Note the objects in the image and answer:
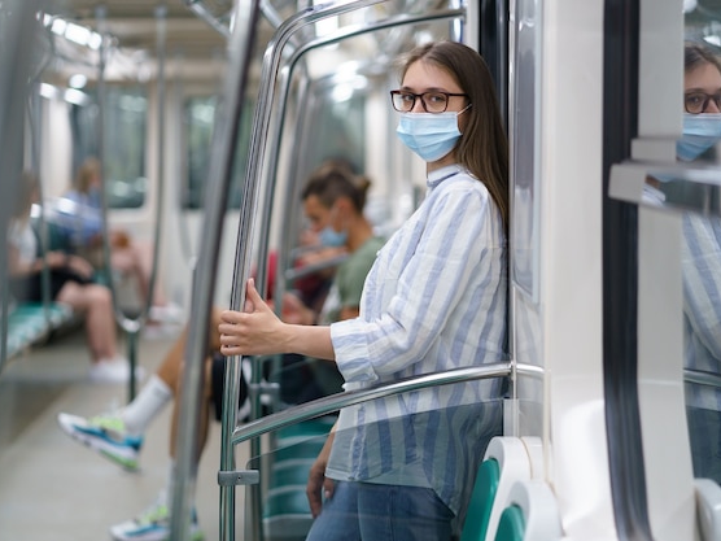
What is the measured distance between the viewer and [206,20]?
20.3ft

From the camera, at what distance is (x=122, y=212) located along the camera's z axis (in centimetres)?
1877

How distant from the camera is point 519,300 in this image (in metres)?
3.48

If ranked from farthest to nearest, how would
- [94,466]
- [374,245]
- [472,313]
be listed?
1. [94,466]
2. [374,245]
3. [472,313]

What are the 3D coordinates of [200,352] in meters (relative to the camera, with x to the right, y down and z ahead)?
(-0.17, 0.09, 2.45)

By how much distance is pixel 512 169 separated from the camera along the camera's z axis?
3.56 metres

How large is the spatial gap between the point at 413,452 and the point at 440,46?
669 mm

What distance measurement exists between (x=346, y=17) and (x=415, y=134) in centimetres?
562

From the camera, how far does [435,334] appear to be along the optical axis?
141 inches

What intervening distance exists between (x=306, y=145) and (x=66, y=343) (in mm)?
6885

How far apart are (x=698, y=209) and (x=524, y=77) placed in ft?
3.75

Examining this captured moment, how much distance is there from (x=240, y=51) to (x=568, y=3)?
1015 millimetres

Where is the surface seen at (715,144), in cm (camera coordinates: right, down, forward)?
(37, -13, 239)

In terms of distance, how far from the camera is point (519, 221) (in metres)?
3.44

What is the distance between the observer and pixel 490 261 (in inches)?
145

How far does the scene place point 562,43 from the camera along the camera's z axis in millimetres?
3053

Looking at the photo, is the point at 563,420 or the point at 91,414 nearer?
the point at 563,420

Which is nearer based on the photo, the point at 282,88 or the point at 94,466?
the point at 282,88

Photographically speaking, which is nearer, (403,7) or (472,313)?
(472,313)

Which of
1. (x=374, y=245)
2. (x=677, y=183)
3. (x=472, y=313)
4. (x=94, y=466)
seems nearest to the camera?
(x=677, y=183)

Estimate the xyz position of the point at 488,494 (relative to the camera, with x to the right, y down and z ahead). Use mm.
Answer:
(191, 336, 3437)

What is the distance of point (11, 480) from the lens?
9156 mm

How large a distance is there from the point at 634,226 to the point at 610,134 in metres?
0.13
